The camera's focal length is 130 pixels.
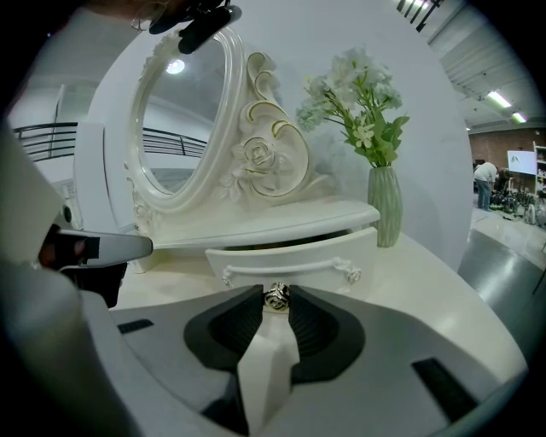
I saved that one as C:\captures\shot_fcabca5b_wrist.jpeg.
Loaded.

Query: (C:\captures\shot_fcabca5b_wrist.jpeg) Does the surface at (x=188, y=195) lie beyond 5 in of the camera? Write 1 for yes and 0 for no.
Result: 1
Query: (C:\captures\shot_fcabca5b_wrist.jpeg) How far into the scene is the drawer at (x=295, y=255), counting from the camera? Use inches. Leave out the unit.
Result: 3.9
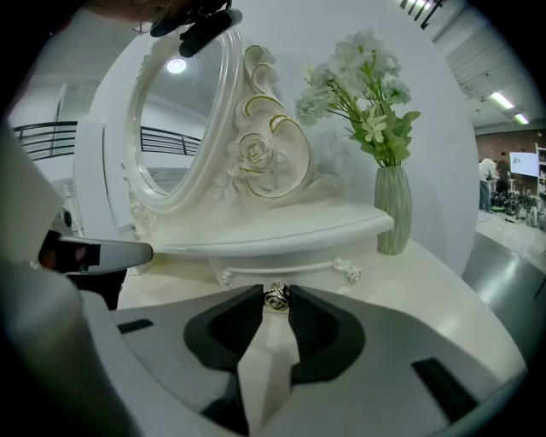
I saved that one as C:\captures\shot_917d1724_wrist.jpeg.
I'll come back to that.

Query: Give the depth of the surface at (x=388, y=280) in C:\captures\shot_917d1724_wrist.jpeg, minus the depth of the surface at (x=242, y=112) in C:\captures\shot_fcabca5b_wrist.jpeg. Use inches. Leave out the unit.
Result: -3.1
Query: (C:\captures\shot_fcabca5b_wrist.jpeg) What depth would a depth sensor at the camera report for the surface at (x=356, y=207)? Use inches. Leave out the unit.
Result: 4.4
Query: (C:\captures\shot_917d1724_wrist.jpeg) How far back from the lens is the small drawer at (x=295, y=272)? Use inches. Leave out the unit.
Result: 4.1
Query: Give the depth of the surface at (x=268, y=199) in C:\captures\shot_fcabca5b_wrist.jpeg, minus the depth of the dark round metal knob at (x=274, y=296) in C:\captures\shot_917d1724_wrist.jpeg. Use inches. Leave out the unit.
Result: 5.4
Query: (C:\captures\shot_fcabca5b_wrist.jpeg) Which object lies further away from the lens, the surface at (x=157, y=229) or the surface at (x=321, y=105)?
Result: surface at (x=157, y=229)
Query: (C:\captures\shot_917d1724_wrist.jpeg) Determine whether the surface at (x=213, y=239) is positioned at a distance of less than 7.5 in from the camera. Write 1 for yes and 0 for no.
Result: 1
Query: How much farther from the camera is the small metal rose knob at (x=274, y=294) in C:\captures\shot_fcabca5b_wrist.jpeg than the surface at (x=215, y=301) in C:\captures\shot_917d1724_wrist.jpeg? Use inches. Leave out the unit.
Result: 1.1
